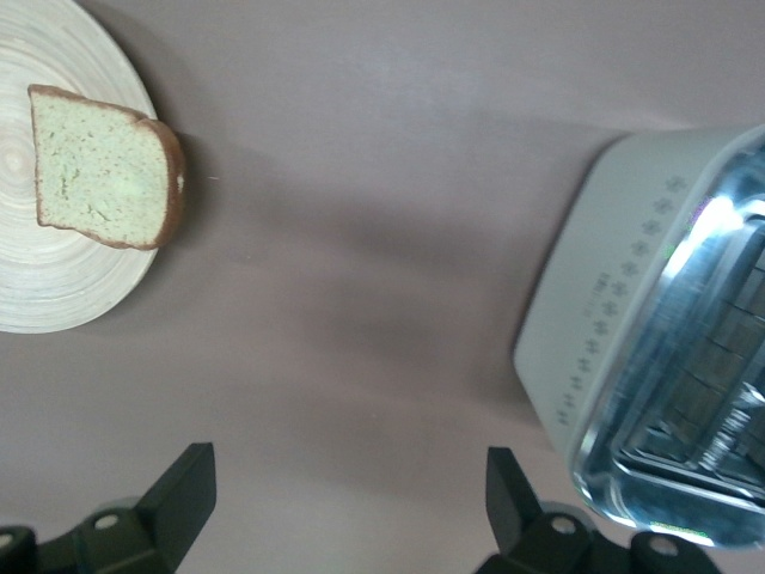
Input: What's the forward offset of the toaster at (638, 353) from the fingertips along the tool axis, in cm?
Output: Roughly 9 centimetres.
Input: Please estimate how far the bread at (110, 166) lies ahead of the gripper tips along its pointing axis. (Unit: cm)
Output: That'd be 22 centimetres.
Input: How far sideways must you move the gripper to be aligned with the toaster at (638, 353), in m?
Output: That's 0.15 metres right.
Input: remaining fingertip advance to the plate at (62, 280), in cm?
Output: The plate at (62, 280) is 27 centimetres ahead.
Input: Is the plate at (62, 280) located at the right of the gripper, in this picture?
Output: no
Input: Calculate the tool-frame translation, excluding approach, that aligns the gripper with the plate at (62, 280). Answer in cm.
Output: Move 29 centimetres left and 4 centimetres up.
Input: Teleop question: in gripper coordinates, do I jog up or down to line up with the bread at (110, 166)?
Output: You'd move up.
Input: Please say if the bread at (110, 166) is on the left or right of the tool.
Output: Left, as far as I can tell.
